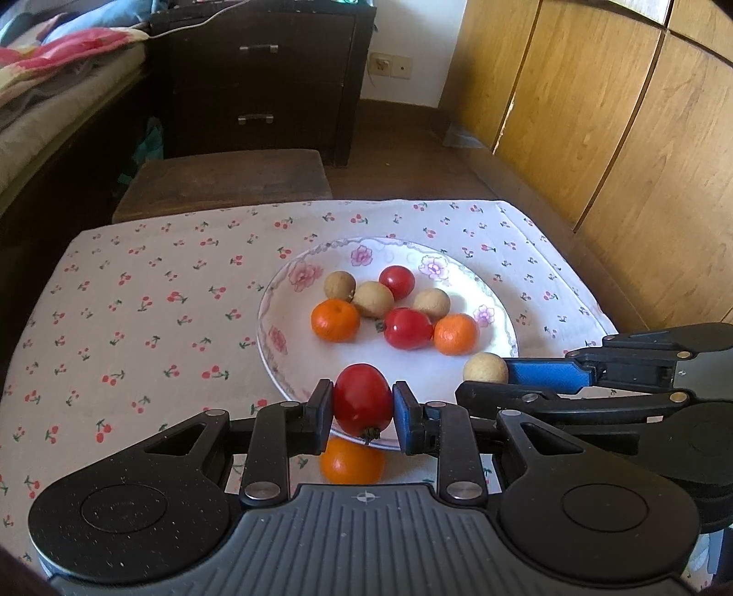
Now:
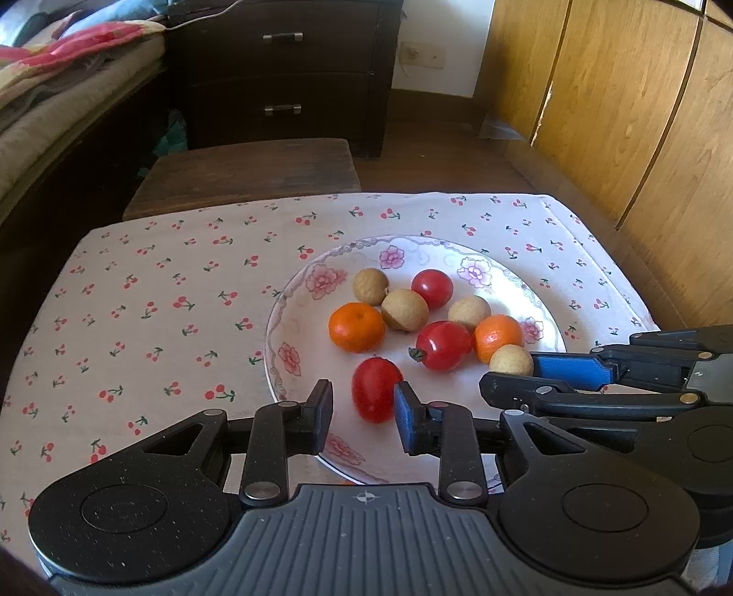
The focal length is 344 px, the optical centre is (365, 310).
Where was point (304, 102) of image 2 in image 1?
[276, 112]
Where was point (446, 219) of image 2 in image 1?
[409, 223]
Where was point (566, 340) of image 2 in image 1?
[517, 326]
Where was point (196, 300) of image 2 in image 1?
[188, 295]
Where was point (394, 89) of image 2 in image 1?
[362, 99]
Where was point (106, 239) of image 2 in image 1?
[97, 239]
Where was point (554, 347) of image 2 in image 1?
[505, 331]
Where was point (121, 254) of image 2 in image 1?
[113, 254]
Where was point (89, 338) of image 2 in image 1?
[88, 329]
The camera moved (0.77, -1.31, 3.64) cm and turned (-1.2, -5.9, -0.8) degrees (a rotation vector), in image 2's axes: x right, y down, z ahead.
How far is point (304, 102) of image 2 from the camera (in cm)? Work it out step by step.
Match in image 1: (276, 112)
Lens distortion: too large to triangulate
Estimated depth: about 73.1 cm
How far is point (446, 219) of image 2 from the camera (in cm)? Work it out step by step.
Match in image 1: (409, 223)
Lens distortion: small
Corrected for the turn = (409, 223) rotated by (1.2, 5.9, 0.8) degrees = (447, 214)
Shift in y = 214 - 219 = -5 px, too small to triangulate
Estimated depth: about 32.5 cm
